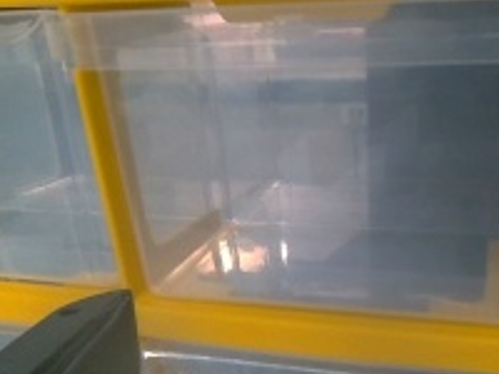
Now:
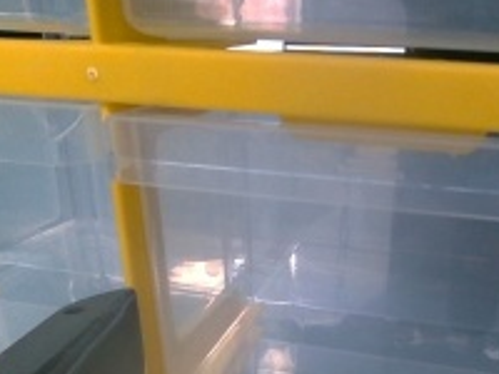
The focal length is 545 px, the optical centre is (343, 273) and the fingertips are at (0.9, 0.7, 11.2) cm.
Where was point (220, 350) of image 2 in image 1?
[199, 256]
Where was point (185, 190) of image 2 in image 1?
[142, 72]
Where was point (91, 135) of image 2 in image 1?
[51, 34]
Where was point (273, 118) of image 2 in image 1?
[207, 2]
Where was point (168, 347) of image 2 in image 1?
[145, 246]
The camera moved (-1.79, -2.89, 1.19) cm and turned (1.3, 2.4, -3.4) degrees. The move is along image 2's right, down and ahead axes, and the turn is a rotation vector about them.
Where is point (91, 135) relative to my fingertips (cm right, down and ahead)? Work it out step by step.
Match in image 1: (51, 34)
Lens distortion: small
Corrected for the turn = (51, 34) rotated by (-1.3, -2.4, 3.4) degrees = (39, 26)
Disparity in y = 26 - 135 = -109 px
Pixels from centre = 26 - 273 = -247 px
Depth = (focal length * move down - pixels from centre * move ahead) / disparity = (545 * (-2.89) - (-247) * 1.19) / (-109) = (-1575.05 - (-293.93)) / (-109) = -1281.12 / (-109) = 11.8 cm
Right of the camera = (x - centre x) * depth / focal length = (91 - 343) * 11.8 / 545 = -5.5 cm
Down from the camera = (y - centre y) * depth / focal length = (135 - 273) * 11.8 / 545 = -3.0 cm
Offset = (right, down, depth) - fingertips = (-5.5, -3.0, 11.8) - (0.9, 0.7, 11.2) = (-6.4, -3.7, 0.6) cm
Between the fingers? no
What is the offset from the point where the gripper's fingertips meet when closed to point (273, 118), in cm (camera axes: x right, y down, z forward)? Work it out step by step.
Match in image 1: (207, 2)
Lens distortion: small
Corrected for the turn = (207, 2) rotated by (-1.3, -2.4, 3.4) degrees = (200, 6)
Disparity in y = 6 - 118 = -112 px
Pixels from centre = 6 - 273 = -267 px
Depth = (focal length * move down - pixels from centre * move ahead) / disparity = (545 * (-2.89) - (-267) * 1.19) / (-112) = (-1575.05 - (-317.73)) / (-112) = -1257.32 / (-112) = 11.2 cm
Right of the camera = (x - centre x) * depth / focal length = (273 - 343) * 11.2 / 545 = -1.4 cm
Down from the camera = (y - centre y) * depth / focal length = (118 - 273) * 11.2 / 545 = -3.2 cm
Offset = (right, down, depth) - fingertips = (-1.4, -3.2, 11.2) - (0.9, 0.7, 11.2) = (-2.3, -3.9, 0.0) cm
Between the fingers? no
